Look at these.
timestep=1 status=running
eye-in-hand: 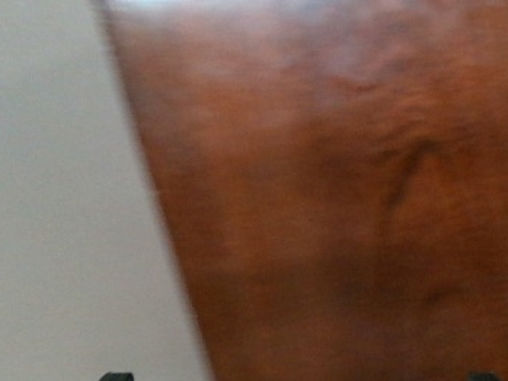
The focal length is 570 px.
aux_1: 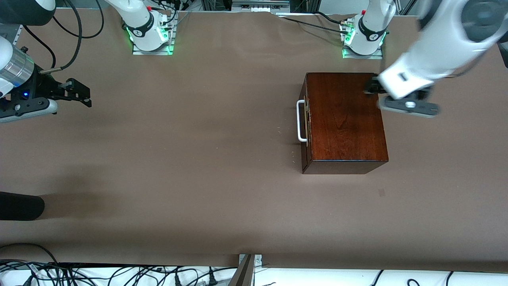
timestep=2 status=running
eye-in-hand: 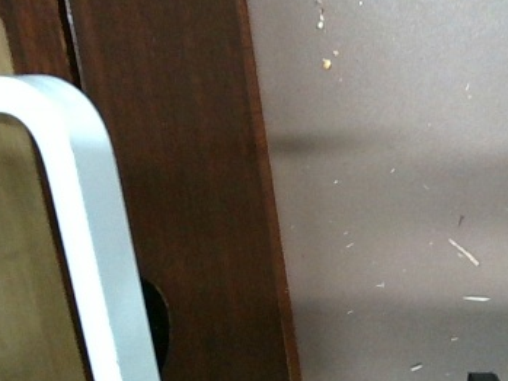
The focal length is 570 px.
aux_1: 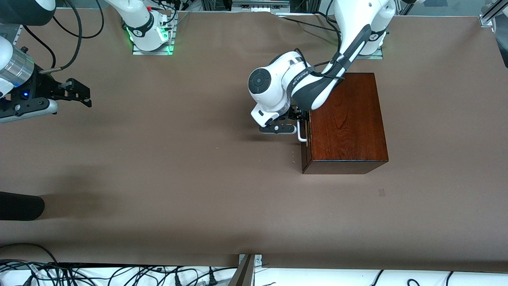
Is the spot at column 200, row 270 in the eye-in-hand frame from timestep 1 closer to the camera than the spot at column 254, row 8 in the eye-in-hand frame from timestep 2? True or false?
false
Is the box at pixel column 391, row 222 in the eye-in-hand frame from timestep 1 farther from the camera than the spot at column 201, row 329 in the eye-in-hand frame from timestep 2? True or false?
true
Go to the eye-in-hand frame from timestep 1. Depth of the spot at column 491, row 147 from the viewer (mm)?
about 293 mm
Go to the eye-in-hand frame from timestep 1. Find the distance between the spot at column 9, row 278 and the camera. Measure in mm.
about 615 mm
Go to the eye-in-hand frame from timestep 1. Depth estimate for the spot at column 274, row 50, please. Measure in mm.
about 299 mm
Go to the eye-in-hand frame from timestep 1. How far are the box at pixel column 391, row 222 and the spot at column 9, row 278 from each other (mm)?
about 448 mm
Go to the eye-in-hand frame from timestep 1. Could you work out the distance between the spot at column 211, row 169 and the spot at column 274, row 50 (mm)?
about 75 mm
